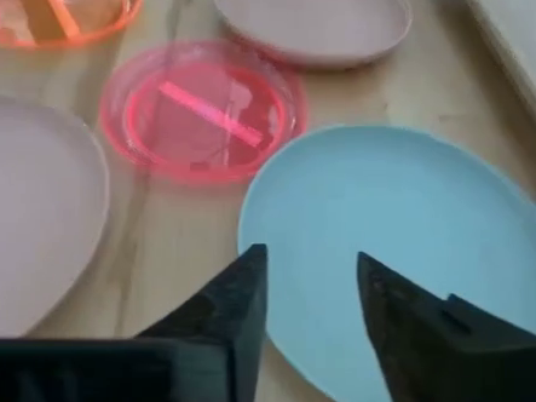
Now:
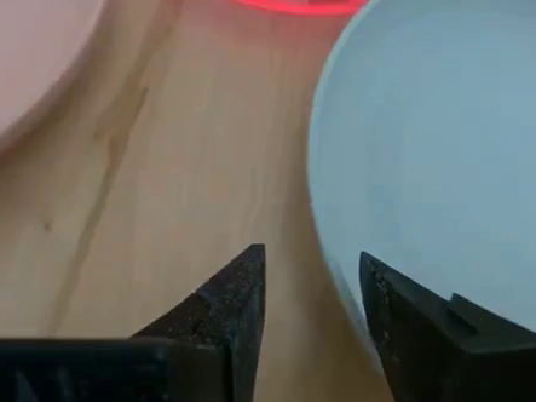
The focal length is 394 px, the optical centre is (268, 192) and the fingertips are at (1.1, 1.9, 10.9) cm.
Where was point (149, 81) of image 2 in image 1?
[137, 236]
